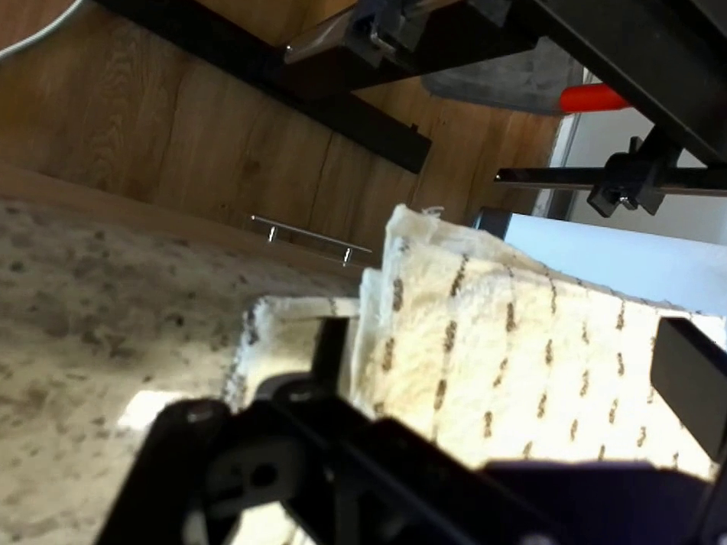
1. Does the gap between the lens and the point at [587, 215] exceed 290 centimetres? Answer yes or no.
no
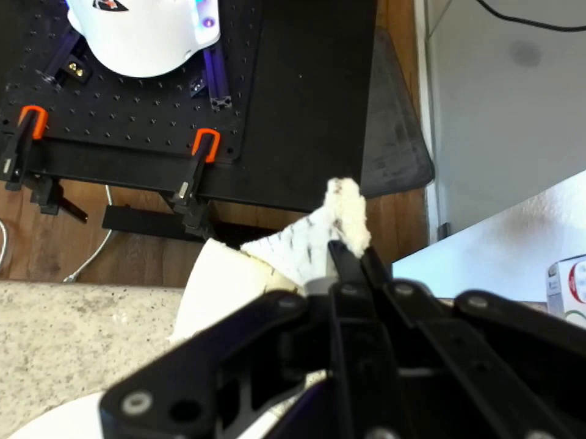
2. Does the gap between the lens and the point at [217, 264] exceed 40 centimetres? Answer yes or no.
no
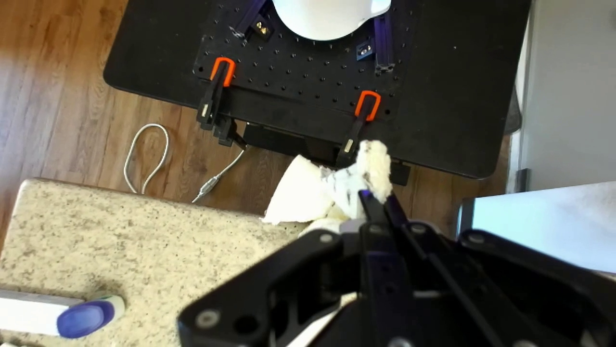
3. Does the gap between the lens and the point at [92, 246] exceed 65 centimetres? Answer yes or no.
no
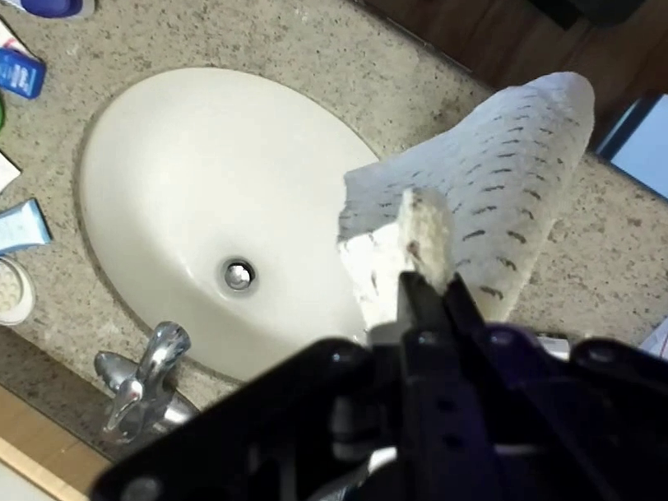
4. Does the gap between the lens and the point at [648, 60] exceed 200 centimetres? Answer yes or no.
no
